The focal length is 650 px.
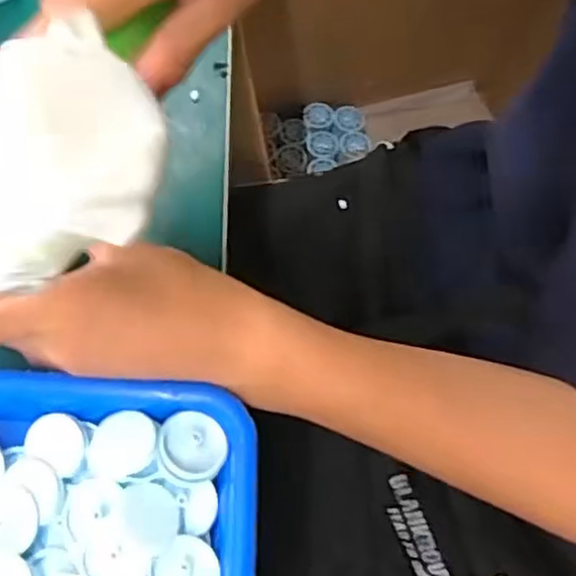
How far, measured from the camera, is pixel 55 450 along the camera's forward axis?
31.9 cm

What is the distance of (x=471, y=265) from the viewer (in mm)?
486

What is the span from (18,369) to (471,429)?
0.23 metres

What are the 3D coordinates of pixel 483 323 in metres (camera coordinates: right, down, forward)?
(0.124, 0.020, 0.458)

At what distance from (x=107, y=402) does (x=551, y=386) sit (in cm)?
23.0

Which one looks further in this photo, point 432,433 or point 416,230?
point 416,230

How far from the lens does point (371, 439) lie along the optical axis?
1.138 ft

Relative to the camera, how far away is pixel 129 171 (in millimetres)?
175

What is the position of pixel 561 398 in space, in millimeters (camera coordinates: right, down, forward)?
(135, 53, 366)

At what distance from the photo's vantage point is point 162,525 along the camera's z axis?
0.31m

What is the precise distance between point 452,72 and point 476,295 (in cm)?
81.3

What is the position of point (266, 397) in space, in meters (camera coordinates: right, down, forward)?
(-0.012, 0.052, 0.331)

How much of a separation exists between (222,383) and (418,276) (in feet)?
0.76

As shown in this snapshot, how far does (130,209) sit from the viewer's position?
6.96 inches

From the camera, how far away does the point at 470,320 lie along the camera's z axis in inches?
18.32

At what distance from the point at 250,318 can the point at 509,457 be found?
14.1 cm

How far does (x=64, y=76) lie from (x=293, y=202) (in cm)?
41.6

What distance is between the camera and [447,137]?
56.6 centimetres

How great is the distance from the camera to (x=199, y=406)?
0.32 m
